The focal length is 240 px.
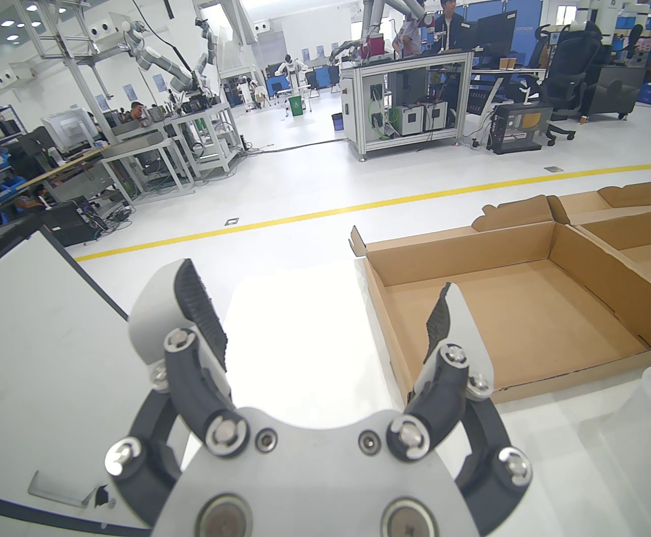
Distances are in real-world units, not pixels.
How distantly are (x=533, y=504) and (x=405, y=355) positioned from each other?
0.577 ft

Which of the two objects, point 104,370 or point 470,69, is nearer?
point 104,370

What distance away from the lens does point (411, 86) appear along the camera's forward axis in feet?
8.94

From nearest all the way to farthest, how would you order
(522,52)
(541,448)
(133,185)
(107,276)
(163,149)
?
(541,448)
(107,276)
(522,52)
(163,149)
(133,185)

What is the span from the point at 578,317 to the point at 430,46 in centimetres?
361.1

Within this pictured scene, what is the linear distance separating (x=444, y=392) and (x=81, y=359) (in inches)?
22.71

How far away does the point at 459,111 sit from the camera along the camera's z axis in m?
2.60

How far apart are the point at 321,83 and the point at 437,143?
4.56 metres

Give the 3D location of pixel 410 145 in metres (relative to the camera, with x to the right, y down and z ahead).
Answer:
(1.146, -1.552, 2.937)

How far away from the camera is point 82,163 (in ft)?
9.13

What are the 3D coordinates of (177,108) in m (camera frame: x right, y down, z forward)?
(-1.811, -2.124, 3.030)

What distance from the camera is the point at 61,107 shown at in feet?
11.12

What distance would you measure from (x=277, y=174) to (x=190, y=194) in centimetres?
114.9

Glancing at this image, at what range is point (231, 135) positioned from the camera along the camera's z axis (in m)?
3.63

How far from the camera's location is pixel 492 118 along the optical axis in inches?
94.02

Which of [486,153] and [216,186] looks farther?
[216,186]

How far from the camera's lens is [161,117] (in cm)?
303.8

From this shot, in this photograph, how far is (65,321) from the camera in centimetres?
38.6

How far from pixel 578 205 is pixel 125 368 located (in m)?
1.10

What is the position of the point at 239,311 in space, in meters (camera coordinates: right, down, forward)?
(-0.135, 0.070, 0.425)

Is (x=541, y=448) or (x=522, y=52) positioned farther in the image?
(x=522, y=52)

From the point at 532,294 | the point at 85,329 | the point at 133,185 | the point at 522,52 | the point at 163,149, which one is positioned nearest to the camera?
the point at 532,294

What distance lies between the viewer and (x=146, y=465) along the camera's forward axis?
60mm
